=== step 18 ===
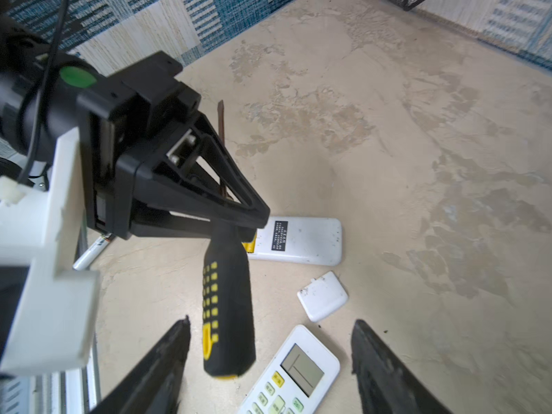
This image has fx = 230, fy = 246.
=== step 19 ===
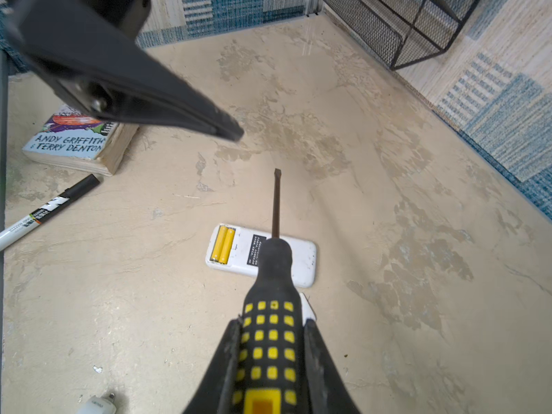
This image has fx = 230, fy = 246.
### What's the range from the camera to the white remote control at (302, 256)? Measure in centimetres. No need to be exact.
29

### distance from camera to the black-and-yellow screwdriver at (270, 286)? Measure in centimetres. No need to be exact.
9

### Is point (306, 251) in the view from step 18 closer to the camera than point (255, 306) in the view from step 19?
no

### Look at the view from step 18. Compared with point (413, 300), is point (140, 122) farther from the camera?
no

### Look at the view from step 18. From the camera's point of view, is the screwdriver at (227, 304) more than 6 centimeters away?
yes

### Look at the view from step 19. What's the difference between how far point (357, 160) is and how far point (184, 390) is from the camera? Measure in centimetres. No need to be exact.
16

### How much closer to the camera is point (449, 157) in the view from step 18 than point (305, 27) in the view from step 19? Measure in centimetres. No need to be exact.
27

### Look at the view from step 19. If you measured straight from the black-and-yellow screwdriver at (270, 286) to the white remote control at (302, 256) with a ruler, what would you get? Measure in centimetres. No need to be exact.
20

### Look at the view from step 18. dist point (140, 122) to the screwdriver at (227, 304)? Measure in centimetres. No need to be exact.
10

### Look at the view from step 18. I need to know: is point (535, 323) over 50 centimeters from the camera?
no

